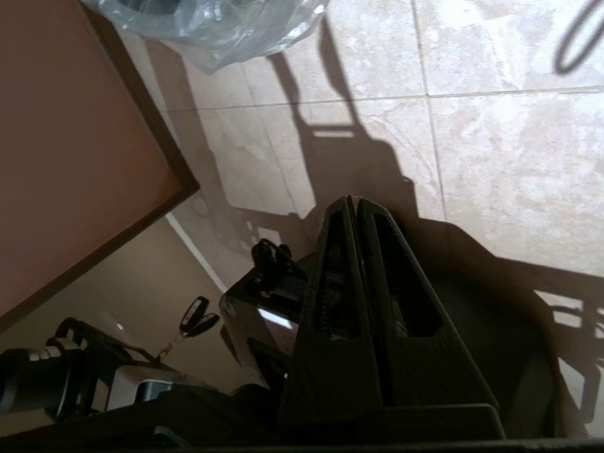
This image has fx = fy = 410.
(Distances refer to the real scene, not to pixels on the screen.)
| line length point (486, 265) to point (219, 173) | 0.579m |
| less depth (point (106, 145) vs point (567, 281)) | point (567, 281) |
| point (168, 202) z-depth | 0.949m |
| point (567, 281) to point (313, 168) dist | 0.414m |
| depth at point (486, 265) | 0.580m |
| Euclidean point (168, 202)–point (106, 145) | 0.179m |
